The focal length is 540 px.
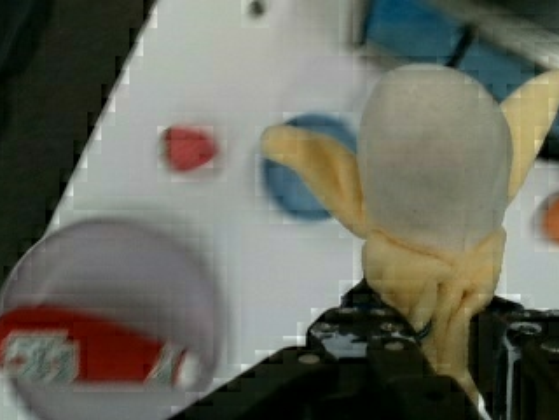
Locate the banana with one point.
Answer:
[435,184]

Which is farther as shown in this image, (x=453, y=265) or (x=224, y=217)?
(x=224, y=217)

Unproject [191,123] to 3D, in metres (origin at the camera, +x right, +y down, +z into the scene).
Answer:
(-0.095, -0.093, 0.586)

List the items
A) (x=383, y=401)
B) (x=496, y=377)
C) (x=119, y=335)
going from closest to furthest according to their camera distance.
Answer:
(x=383, y=401)
(x=496, y=377)
(x=119, y=335)

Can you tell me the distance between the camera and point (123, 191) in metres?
0.584

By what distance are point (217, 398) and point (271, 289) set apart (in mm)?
490

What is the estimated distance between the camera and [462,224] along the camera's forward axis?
0.163 metres

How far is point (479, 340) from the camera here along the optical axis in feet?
0.494

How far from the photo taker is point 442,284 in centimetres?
16.0

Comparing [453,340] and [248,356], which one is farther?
[248,356]

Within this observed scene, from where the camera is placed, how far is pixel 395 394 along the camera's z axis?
0.283 ft

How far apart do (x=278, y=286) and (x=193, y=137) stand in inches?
7.18

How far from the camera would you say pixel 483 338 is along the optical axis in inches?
5.83

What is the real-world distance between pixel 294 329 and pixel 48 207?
3.108 ft

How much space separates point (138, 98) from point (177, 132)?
5.9cm

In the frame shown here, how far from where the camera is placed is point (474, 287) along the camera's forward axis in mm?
160

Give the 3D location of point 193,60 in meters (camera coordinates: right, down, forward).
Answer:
(-0.093, -0.161, 0.587)

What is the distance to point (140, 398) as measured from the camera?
542mm
